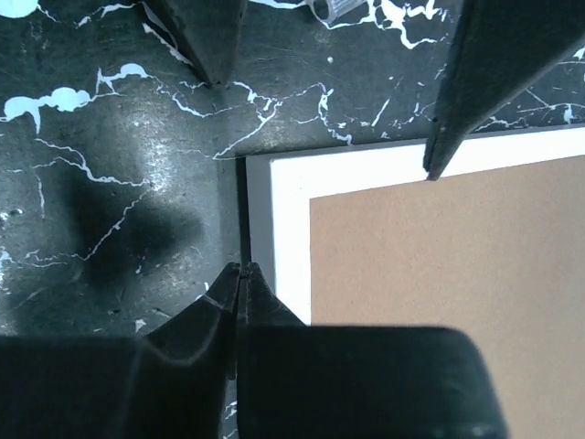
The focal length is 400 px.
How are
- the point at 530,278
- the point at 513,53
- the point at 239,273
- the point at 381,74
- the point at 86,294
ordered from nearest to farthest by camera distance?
the point at 513,53, the point at 239,273, the point at 86,294, the point at 381,74, the point at 530,278

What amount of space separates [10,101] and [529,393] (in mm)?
410

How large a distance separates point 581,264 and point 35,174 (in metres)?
0.39

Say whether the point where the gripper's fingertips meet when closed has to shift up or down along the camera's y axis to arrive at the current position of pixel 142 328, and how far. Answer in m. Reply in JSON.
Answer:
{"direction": "down", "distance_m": 0.030}

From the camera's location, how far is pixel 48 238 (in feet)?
0.48

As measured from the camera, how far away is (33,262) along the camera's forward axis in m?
0.14

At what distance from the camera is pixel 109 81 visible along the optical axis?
0.478ft

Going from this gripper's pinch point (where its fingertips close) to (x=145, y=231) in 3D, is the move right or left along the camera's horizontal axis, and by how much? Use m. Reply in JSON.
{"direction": "left", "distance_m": 0.043}

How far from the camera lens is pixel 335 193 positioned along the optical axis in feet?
0.62

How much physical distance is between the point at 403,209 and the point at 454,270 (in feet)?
0.21

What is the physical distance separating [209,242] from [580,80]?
0.957 ft

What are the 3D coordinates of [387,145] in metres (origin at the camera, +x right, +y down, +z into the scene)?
(0.047, -0.037, 0.204)

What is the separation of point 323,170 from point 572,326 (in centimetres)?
30.7

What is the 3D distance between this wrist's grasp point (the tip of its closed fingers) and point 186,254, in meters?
0.04

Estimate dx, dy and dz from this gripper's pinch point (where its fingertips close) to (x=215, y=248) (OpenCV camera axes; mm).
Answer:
(-16, -6, 34)

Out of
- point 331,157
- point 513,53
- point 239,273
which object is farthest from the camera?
point 331,157

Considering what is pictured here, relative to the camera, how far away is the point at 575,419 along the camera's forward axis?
393mm

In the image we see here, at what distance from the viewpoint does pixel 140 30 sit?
14.8cm

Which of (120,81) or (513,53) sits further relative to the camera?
(120,81)

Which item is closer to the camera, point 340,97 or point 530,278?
point 340,97

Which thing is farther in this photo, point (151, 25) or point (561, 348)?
point (561, 348)

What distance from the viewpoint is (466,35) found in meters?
0.08

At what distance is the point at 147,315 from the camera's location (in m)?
0.17

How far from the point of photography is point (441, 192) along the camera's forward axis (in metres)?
0.24

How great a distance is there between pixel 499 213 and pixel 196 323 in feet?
0.82

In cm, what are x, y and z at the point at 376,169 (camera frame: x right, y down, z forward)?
(4.1, -2.4, 19.9)

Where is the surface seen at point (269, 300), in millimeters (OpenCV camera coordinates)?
(-6, 21, 101)
